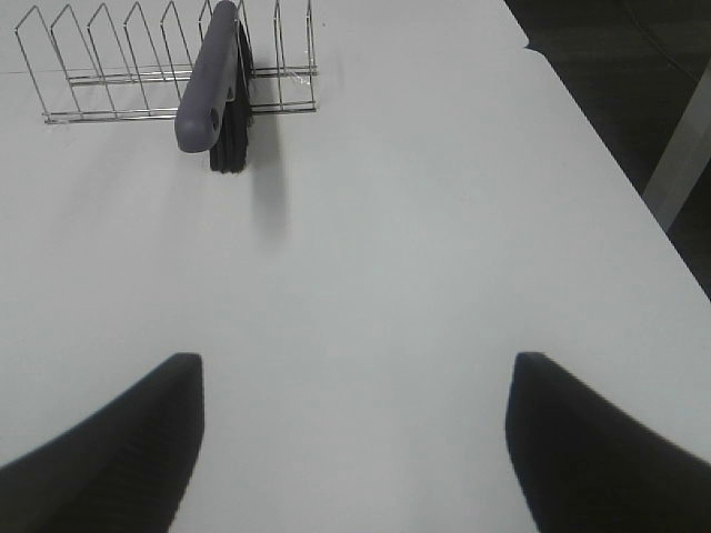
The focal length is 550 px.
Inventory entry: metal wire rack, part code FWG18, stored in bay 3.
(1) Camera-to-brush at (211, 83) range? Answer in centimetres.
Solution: 43.8 centimetres
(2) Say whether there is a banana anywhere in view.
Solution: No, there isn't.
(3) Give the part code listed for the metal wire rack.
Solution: FWG18
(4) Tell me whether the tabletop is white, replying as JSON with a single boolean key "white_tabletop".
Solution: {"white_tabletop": true}
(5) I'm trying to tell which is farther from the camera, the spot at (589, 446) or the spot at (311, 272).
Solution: The spot at (311, 272)
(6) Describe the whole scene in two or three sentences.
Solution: A mostly bare, pale surface fills the view, with a metal wire rack near the top left. An object with a rounded dark grey handle and a black lower part is at the rack. Two dark, blurry gripper fingers show at the bottom corners, and a darker area lies beyond the surface's right edge.
